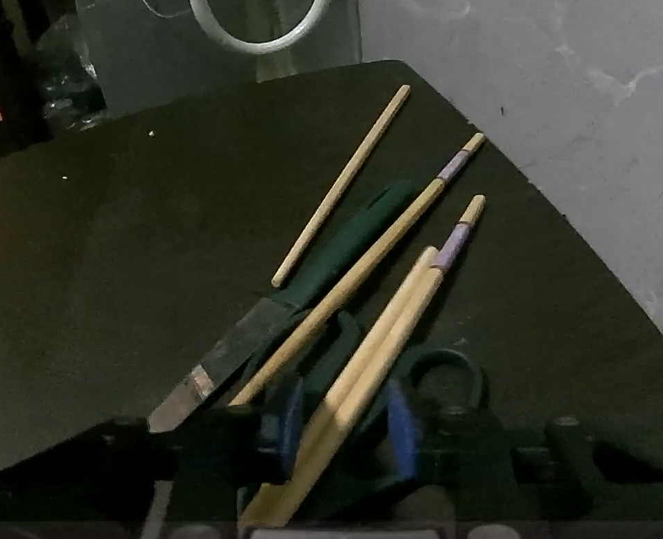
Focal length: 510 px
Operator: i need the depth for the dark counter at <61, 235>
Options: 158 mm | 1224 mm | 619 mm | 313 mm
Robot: 313 mm
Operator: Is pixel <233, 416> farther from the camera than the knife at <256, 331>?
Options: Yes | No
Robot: No
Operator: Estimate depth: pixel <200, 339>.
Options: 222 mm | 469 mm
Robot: 222 mm
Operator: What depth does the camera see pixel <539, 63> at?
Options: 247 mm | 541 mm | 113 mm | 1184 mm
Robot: 247 mm
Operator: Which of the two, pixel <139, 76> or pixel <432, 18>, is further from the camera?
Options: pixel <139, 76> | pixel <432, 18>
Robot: pixel <139, 76>
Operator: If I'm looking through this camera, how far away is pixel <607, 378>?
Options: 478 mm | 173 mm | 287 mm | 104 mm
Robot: 173 mm
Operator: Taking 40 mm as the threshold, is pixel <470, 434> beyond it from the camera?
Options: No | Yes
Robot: Yes
